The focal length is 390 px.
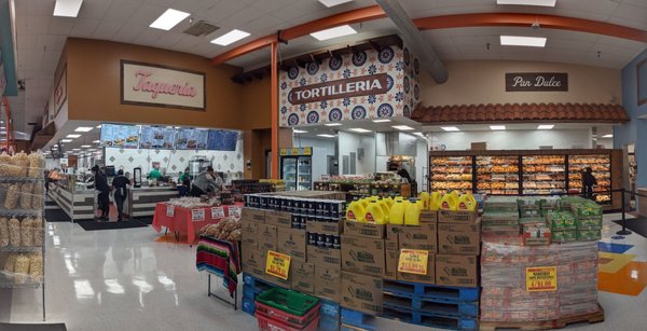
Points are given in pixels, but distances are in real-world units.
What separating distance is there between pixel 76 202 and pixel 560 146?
1403 centimetres

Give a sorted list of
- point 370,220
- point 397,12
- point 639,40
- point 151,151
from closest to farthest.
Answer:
point 370,220
point 397,12
point 639,40
point 151,151

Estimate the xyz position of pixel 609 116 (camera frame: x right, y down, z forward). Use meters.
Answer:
(7.46, -1.26, 10.16)

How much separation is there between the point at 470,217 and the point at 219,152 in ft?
36.7

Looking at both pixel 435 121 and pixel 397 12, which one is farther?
pixel 435 121

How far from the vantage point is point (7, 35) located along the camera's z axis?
239 inches

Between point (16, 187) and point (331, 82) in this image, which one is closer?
point (16, 187)

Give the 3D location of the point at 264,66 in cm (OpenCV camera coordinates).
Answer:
(-187, -316, 1243)

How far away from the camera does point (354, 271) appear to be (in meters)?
3.27

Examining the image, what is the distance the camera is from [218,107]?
1262 centimetres

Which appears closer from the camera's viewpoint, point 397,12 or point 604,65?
point 397,12

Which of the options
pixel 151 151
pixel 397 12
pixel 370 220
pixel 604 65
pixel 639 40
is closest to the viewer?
pixel 370 220

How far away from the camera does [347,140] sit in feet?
41.3

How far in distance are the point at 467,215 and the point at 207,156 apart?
11.2 meters

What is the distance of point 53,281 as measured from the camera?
5.05 meters

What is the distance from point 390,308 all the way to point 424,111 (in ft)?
27.0

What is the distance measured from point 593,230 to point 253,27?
27.4ft

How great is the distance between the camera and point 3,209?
151 inches

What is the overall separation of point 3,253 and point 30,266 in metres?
0.34

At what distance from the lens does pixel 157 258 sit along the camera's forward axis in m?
6.30

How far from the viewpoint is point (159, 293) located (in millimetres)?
4527

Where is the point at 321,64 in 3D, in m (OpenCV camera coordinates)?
(-0.05, -2.93, 11.27)

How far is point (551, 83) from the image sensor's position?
10.8m
